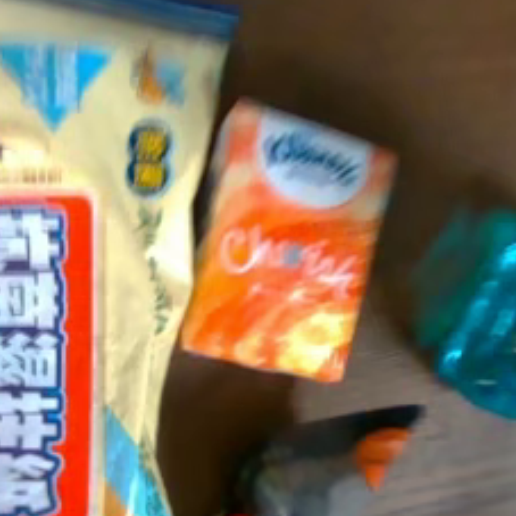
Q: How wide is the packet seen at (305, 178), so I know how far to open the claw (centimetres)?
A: 5.0
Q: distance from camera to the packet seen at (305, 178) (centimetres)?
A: 22.0
